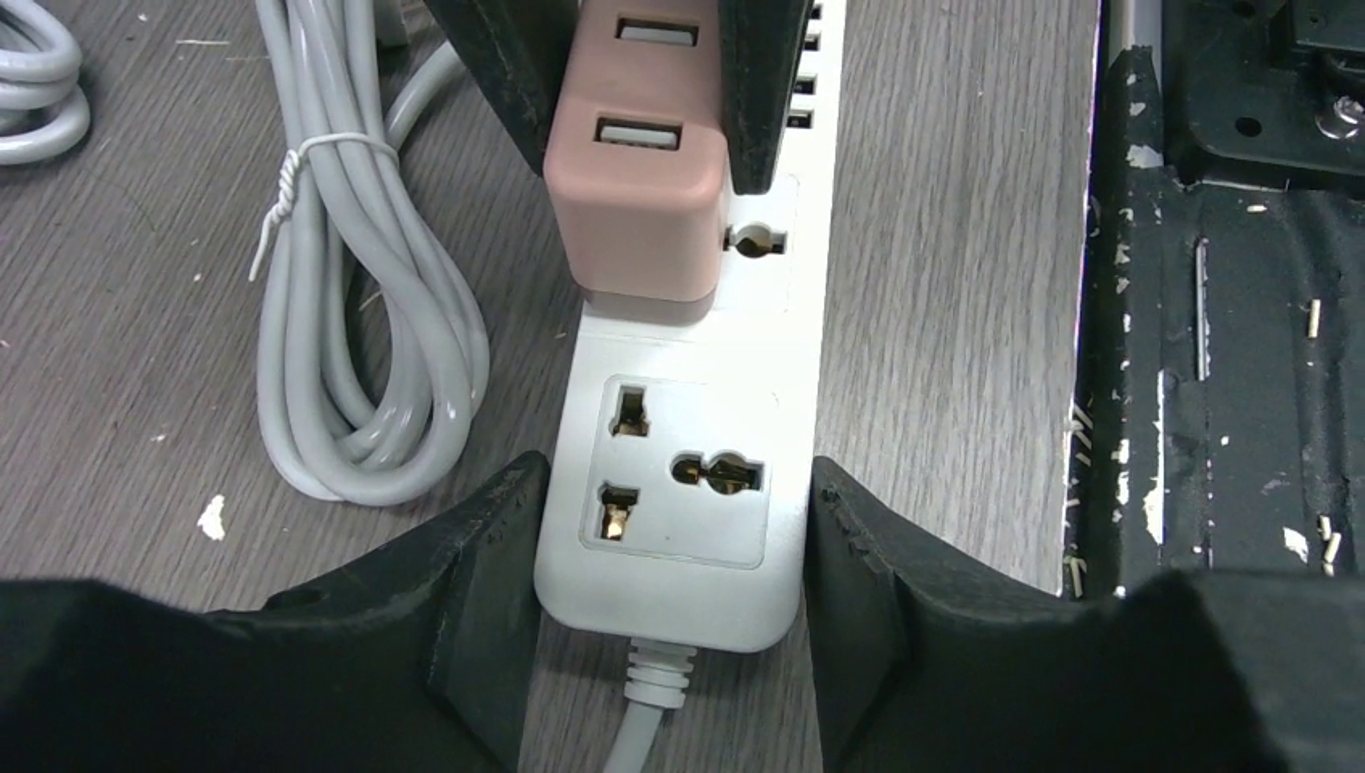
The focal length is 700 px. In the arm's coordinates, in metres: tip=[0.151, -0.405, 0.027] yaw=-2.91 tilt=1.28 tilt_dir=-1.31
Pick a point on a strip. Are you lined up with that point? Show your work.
Strip: at (684, 467)
Where the gripper would land if lowered vertically: (670, 474)
Offset right in the picture: about 0.005 m
Offset up in the picture: about -0.005 m
Picture right, in the arm's axes = (cos(yaw), sin(yaw)) = (cos(-2.91), sin(-2.91)) = (-0.973, -0.230)
Picture up, in the arm's axes = (-sin(yaw), cos(yaw)) = (0.230, -0.973)
Move = offset right * picture right + offset up * picture up = 0.005 * (-0.973, -0.230) + (-0.005) * (0.230, -0.973) = (-0.006, 0.004) m
Target = tip + move = (0.151, -0.405) + (-0.006, 0.004) = (0.145, -0.401) m
Length of the move = sqrt((-0.006)^2 + 0.004^2) = 0.007 m
Lined up (within 0.02 m)? 0.007 < 0.02, so yes
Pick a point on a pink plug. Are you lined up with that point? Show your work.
Pink plug: at (636, 177)
Where the gripper would land if lowered vertically: (670, 474)
Offset right in the picture: about 0.001 m
Offset up in the picture: about 0.022 m
Picture right, in the arm's axes = (cos(yaw), sin(yaw)) = (cos(-2.91), sin(-2.91)) = (-0.973, -0.230)
Picture up, in the arm's axes = (-sin(yaw), cos(yaw)) = (0.230, -0.973)
Move = offset right * picture right + offset up * picture up = 0.001 * (-0.973, -0.230) + 0.022 * (0.230, -0.973) = (0.004, -0.022) m
Target = tip + move = (0.151, -0.405) + (0.004, -0.022) = (0.155, -0.427) m
Length of the move = sqrt(0.004^2 + (-0.022)^2) = 0.022 m
Lined up (within 0.02 m)? 0.022 >= 0.02, so no
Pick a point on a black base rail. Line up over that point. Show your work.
Black base rail: at (1224, 322)
Where the gripper would land if lowered vertically: (670, 474)
Offset right in the picture: about 0.133 m
Offset up in the picture: about 0.038 m
Picture right, in the arm's axes = (cos(yaw), sin(yaw)) = (cos(-2.91), sin(-2.91)) = (-0.973, -0.230)
Picture up, in the arm's axes = (-sin(yaw), cos(yaw)) = (0.230, -0.973)
Move = offset right * picture right + offset up * picture up = 0.133 * (-0.973, -0.230) + 0.038 * (0.230, -0.973) = (-0.121, -0.068) m
Target = tip + move = (0.151, -0.405) + (-0.121, -0.068) = (0.030, -0.473) m
Length of the move = sqrt((-0.121)^2 + (-0.068)^2) = 0.139 m
Already lined up (within 0.02 m)? 0.139 >= 0.02, so no
